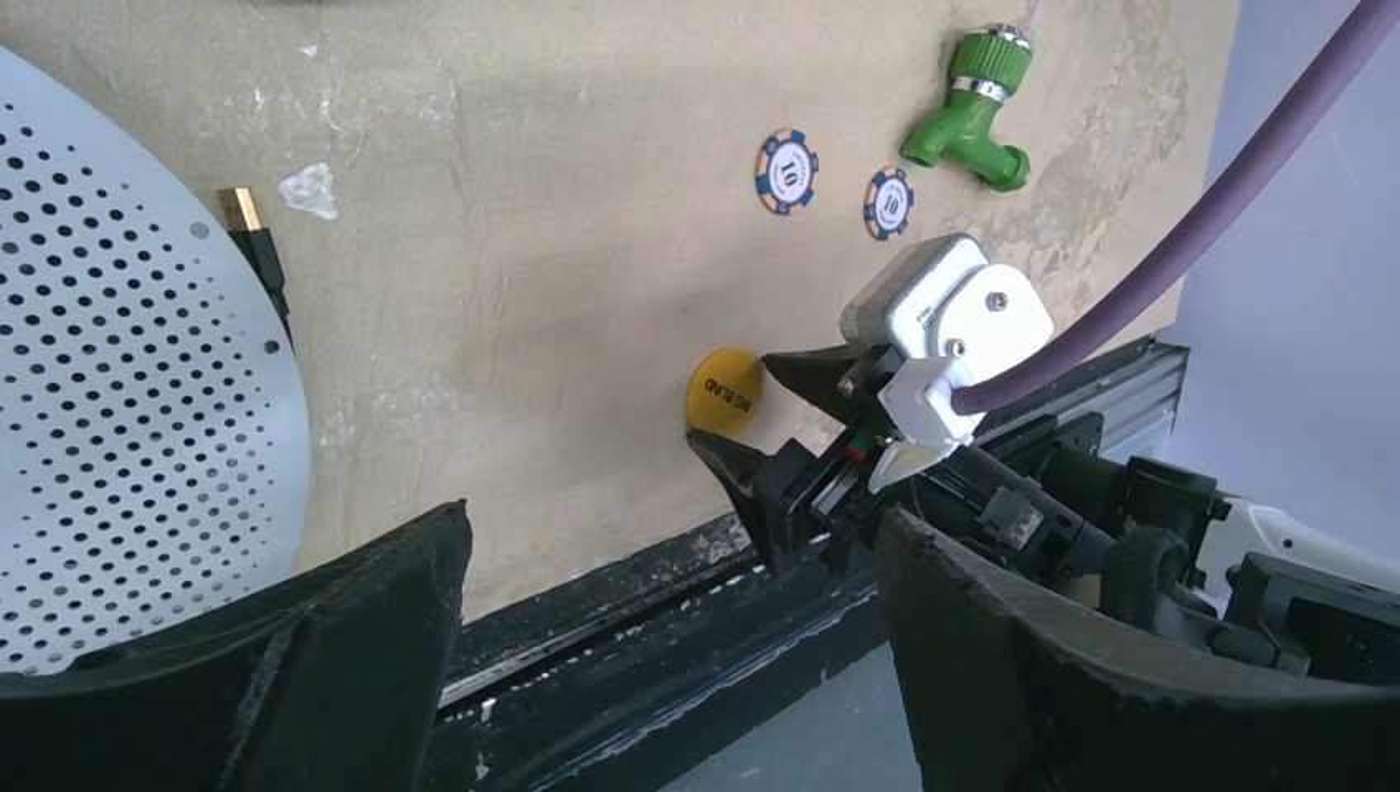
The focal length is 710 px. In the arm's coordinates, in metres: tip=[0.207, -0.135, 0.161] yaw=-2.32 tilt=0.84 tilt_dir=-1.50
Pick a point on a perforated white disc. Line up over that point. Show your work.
Perforated white disc: pixel (116, 380)
Going straight down, the gripper lands at: (436, 377)
Offset right in the picture ≈ -0.089 m
Offset up in the picture ≈ 0.025 m
Picture right, in the arm's axes = (cos(yaw), sin(yaw)) = (cos(-2.32), sin(-2.32)) = (-0.681, -0.732)
Picture up, in the arm's axes = (-sin(yaw), cos(yaw)) = (0.732, -0.681)
Move = offset right × picture right + offset up × picture up = -0.089 × (-0.681, -0.732) + 0.025 × (0.732, -0.681) = (0.079, 0.048) m
Target = tip + move = (0.207, -0.135) + (0.079, 0.048) = (0.286, -0.087) m
Distance to move = √(0.079² + 0.048²) = 0.092 m
Lined up already (within 0.02 m)? 0.092 ≥ 0.02, so no
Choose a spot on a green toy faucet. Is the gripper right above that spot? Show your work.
Green toy faucet: pixel (974, 116)
Going straight down, the gripper lands at: (436, 377)
Offset right in the picture ≈ 0.291 m
Offset up in the picture ≈ 0.114 m
Picture right, in the arm's axes = (cos(yaw), sin(yaw)) = (cos(-2.32), sin(-2.32)) = (-0.681, -0.732)
Picture up, in the arm's axes = (-sin(yaw), cos(yaw)) = (0.732, -0.681)
Move = offset right × picture right + offset up × picture up = 0.291 × (-0.681, -0.732) + 0.114 × (0.732, -0.681) = (-0.115, -0.291) m
Target = tip + move = (0.207, -0.135) + (-0.115, -0.291) = (0.092, -0.426) m
Distance to move = √((-0.115)² + (-0.291)²) = 0.313 m
Lined up (within 0.02 m)? 0.313 ≥ 0.02, so no
